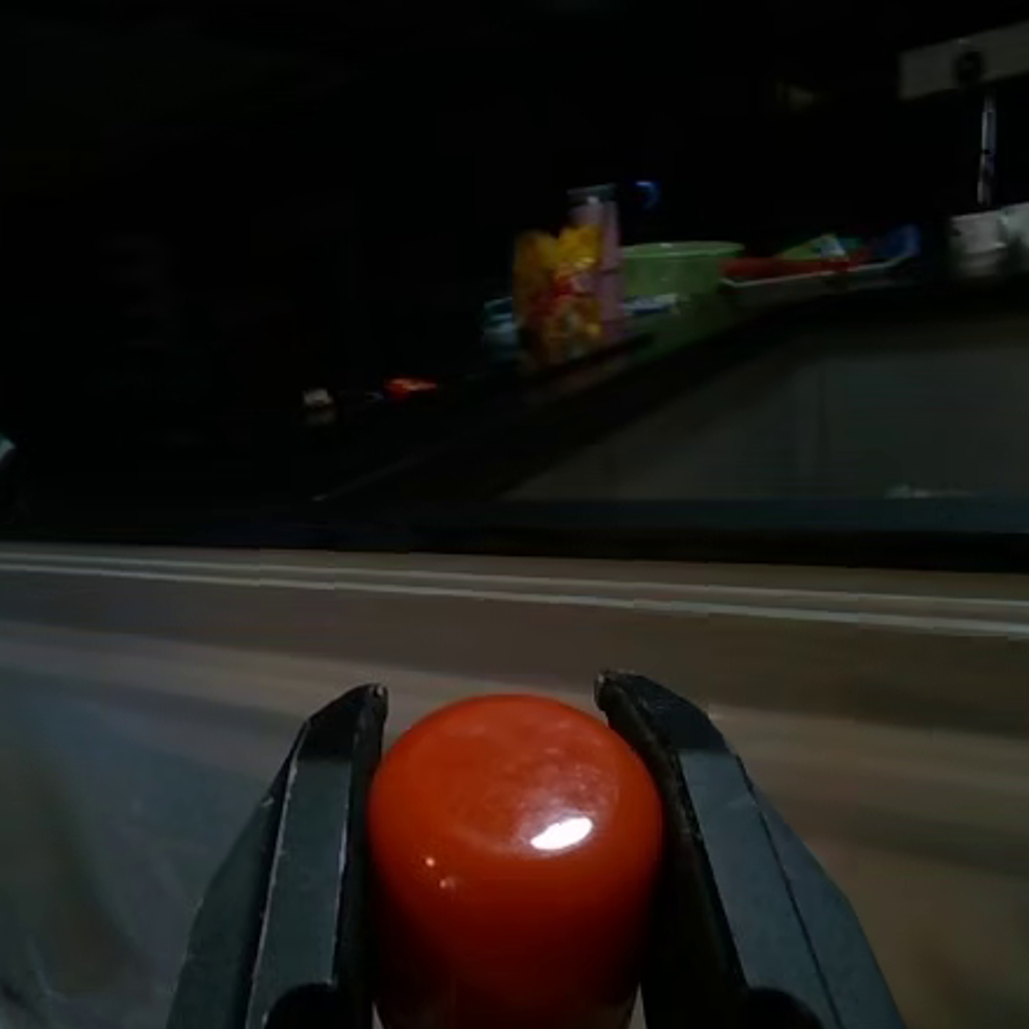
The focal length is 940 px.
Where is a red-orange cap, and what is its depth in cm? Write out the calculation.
Location: (515, 829)
Opposite edges: (375, 891), (651, 891)
Span in the image = 651 − 375 = 276 px
Real span ≈ 2.2 cm
Depth = focal length × real span ÷ span in the image = 940 × 2.2 ÷ 276 = 7.5 cm
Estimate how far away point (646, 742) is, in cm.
8.5
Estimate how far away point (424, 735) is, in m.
0.084
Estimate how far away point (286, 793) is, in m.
0.079
